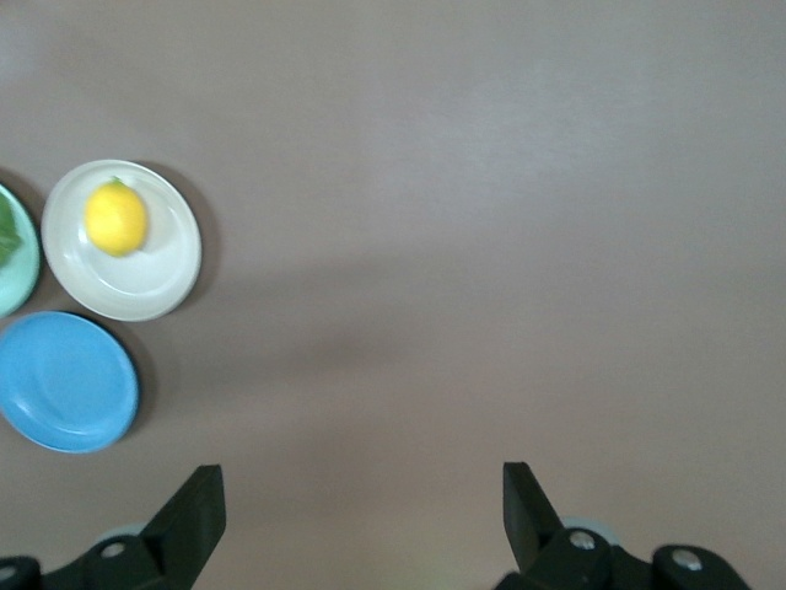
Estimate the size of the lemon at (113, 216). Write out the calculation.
Real size ≈ 7.8 cm
Opposite edges: (99, 187), (131, 251)
Apparent size = sqrt((131 - 99)^2 + (251 - 187)^2) = 72 px
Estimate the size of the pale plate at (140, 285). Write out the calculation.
Real size ≈ 19.7 cm
Opposite edges: (121, 160), (121, 320)
Apparent size = 320 - 160 = 160 px
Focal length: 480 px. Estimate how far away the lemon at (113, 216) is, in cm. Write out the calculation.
Depth = focal length * real size / apparent size = 480 * 7.8 / 72 = 52.0 cm
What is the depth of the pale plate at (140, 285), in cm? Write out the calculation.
Depth = focal length * real size / apparent size = 480 * 19.7 / 160 = 59.1 cm
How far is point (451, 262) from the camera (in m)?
0.581
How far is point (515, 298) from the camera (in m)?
0.585
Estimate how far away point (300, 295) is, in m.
0.601
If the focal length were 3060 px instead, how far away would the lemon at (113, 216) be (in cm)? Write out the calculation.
Depth = focal length * real size / apparent size = 3060 * 7.8 / 72 = 331.5 cm
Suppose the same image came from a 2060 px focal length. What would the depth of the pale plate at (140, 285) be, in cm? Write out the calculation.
Depth = focal length * real size / apparent size = 2060 * 19.7 / 160 = 253.6 cm
